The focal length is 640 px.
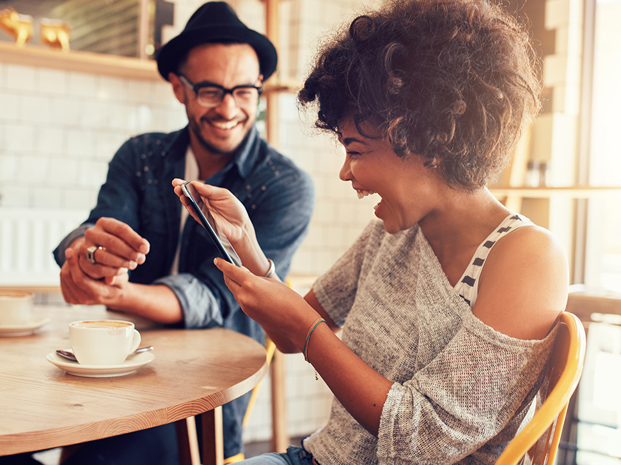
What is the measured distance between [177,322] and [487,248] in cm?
82

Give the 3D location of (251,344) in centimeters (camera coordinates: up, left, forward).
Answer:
(-24, 13, 137)

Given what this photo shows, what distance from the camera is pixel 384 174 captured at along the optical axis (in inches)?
41.7

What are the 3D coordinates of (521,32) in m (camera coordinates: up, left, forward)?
(0.33, -0.35, 1.06)

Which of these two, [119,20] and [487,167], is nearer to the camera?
[487,167]

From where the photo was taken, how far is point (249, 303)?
1.03 m

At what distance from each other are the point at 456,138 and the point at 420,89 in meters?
0.10

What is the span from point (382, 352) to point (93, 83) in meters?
2.47

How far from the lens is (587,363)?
289 cm

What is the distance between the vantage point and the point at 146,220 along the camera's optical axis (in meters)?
1.91

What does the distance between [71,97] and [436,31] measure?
2.43 metres

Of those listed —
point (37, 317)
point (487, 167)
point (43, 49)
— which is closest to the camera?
point (487, 167)

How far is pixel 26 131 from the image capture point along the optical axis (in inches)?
116

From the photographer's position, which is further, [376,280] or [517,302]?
[376,280]

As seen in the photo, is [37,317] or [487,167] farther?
[37,317]

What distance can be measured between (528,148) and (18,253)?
2.26 metres

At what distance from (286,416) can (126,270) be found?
2243mm

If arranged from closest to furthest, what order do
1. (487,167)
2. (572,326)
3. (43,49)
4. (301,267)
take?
(572,326)
(487,167)
(43,49)
(301,267)

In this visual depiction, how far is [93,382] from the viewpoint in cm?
101

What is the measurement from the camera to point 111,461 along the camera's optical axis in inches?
55.9

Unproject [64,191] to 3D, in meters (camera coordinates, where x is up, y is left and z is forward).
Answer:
(0.19, 1.14, 3.01)

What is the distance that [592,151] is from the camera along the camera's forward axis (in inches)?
115

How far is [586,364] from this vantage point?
2.89 m
